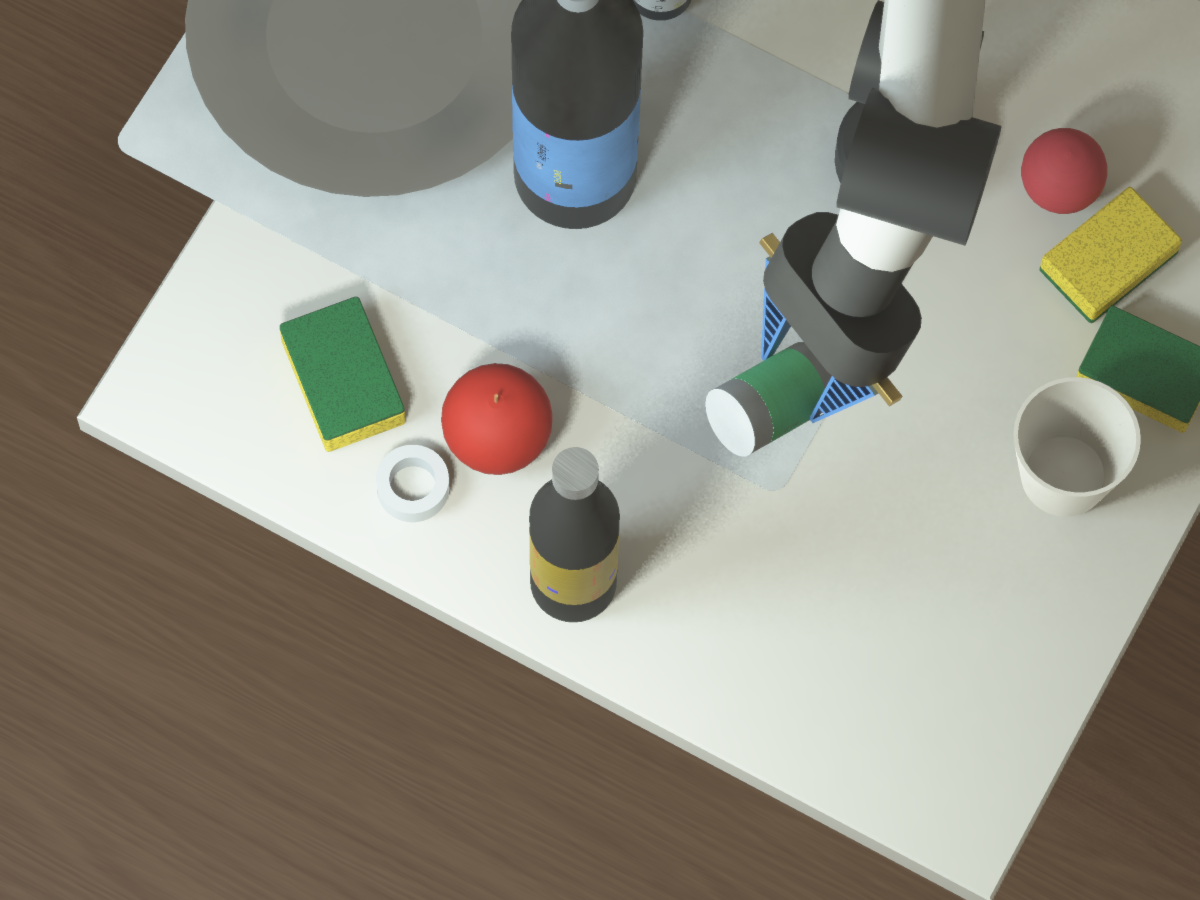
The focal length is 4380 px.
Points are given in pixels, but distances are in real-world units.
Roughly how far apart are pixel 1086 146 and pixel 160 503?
107.0cm

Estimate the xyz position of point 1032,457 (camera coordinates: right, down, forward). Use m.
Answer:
(0.302, 0.005, 3.057)

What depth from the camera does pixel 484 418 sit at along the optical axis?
2.993 metres

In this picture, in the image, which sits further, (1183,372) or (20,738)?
(20,738)

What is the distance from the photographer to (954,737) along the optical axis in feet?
9.817

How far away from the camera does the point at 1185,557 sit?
150.27 inches

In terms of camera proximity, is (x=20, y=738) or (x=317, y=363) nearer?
(x=317, y=363)

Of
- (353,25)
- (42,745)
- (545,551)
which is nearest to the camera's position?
(545,551)

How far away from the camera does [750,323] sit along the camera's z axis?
3.093 m

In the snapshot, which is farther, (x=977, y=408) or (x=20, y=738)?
(x=20, y=738)

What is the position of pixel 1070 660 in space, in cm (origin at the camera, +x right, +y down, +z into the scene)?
(32.3, 14.5, 301.2)

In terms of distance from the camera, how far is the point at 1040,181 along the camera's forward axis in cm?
308.0

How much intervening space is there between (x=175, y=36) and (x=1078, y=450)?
1223 millimetres

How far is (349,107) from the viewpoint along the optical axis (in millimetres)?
3141

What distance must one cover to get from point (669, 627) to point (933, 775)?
208mm

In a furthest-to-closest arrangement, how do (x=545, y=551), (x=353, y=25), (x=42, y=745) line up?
(x=42, y=745) → (x=353, y=25) → (x=545, y=551)

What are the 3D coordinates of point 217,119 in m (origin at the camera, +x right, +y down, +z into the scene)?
(-0.272, -0.235, 3.119)

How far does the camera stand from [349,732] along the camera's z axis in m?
3.755

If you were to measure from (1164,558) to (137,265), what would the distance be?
120.1 cm

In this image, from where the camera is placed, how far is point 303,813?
12.238 ft

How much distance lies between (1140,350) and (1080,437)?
74mm

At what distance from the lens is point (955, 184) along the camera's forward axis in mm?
2420

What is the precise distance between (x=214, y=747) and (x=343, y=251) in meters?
0.767
